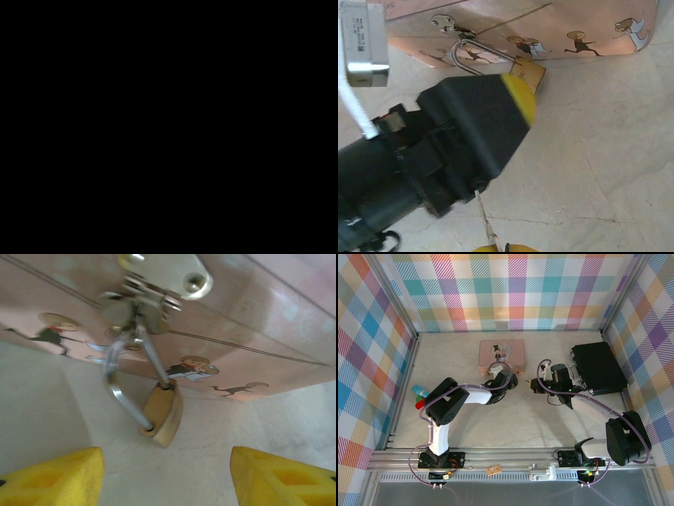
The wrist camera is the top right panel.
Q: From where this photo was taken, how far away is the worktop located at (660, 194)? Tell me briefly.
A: I'd estimate 17.9 cm.
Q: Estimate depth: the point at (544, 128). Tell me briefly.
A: Its depth is about 24.0 cm.
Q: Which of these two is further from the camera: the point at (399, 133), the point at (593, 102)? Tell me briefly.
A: The point at (593, 102), I'd say.
